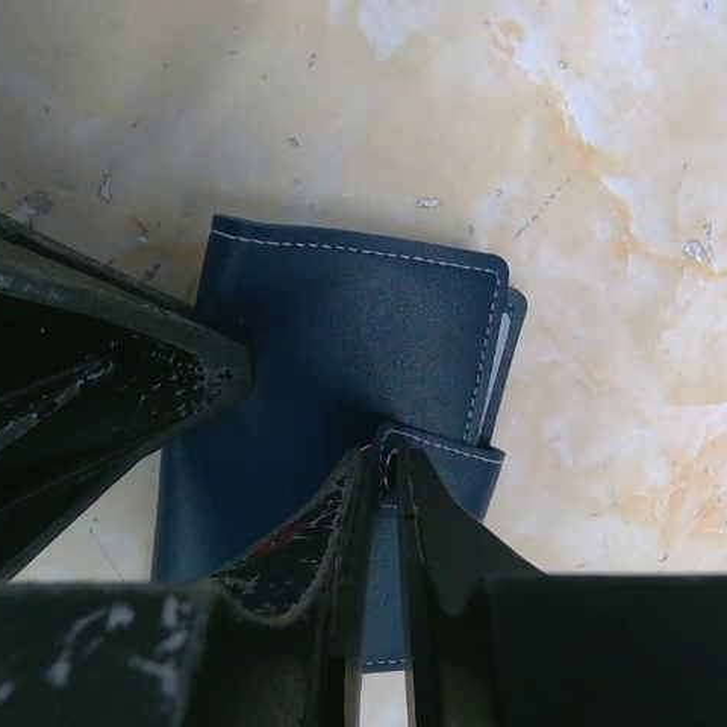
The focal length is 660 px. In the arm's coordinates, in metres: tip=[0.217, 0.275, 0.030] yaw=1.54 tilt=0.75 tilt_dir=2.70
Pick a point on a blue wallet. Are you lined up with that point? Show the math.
Blue wallet: at (373, 318)
Where the gripper would land, going straight down: (380, 452)
Offset right in the image ~ -0.002 m
Offset up in the image ~ 0.031 m
Image right, in the arm's axes = (cos(yaw), sin(yaw)) = (cos(1.54), sin(1.54)) = (0.031, 1.000)
Image up, in the arm's axes = (-sin(yaw), cos(yaw)) = (-1.000, 0.031)
Move = offset right * image right + offset up * image up = -0.002 * (0.031, 1.000) + 0.031 * (-1.000, 0.031) = (-0.031, -0.001) m
Goal = tip + move = (0.217, 0.275) + (-0.031, -0.001) = (0.186, 0.274) m
Length of the move = sqrt((-0.031)**2 + (-0.001)**2) = 0.031 m
Lined up (within 0.02 m)? 0.031 >= 0.02, so no
